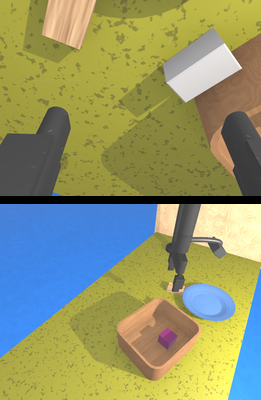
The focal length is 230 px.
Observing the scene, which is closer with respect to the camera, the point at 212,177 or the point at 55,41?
the point at 55,41

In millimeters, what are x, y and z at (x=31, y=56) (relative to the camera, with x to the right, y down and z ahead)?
(-106, -44, 244)

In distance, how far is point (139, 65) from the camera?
0.246m

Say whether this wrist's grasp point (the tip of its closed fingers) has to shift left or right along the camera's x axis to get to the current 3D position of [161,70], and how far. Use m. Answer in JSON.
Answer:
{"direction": "right", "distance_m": 0.024}

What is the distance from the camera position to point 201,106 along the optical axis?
0.224 m

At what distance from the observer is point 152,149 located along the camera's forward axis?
0.327 metres

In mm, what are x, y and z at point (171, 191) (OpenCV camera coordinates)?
(70, 159, 390)

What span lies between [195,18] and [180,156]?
0.656ft

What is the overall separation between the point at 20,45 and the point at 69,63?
0.052 m

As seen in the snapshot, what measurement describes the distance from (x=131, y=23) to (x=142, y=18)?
0.44 inches

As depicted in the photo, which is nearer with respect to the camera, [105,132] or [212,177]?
[105,132]

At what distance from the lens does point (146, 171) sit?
0.359 metres

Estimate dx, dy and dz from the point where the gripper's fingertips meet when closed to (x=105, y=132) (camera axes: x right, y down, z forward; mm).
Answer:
(-43, 31, 166)

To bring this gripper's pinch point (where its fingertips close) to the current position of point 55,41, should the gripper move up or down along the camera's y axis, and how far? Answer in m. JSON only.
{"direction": "up", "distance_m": 0.072}

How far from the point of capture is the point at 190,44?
0.752ft

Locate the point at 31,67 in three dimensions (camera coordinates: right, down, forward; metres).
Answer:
(-0.110, -0.033, 0.253)

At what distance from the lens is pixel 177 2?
0.207 m

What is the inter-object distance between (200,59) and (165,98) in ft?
0.274

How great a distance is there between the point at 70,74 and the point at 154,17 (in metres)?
0.110

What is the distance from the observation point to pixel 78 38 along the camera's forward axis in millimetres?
207

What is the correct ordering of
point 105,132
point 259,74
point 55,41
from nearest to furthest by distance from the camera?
point 259,74 < point 55,41 < point 105,132

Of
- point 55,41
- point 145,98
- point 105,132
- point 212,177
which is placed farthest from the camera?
point 212,177

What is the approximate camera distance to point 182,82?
0.696 ft

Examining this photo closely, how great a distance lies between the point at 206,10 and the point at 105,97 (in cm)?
14.3

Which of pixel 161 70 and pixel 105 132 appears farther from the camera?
pixel 105 132

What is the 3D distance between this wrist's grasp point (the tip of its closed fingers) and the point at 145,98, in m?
0.130

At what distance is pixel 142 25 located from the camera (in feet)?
0.723
